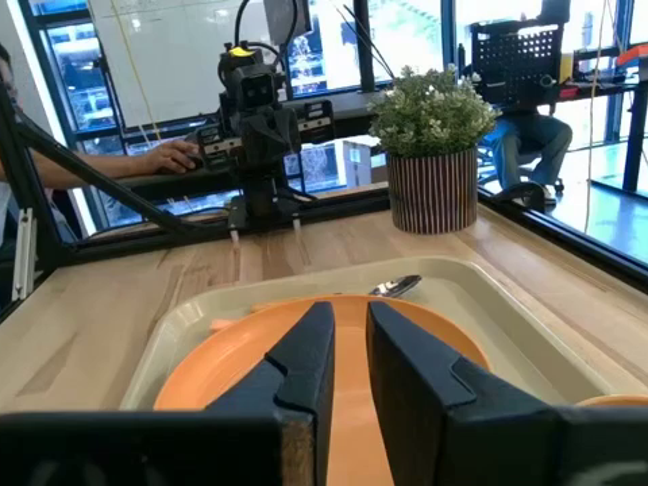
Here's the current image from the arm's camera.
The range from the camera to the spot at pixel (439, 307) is 458 millimeters.
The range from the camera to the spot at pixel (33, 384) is 421 millimeters.
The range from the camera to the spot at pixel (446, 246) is 606 millimeters.
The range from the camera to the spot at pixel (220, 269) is 631 millimeters.
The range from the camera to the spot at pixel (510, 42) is 2329 millimeters.
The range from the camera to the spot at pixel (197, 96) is 2997 millimeters.
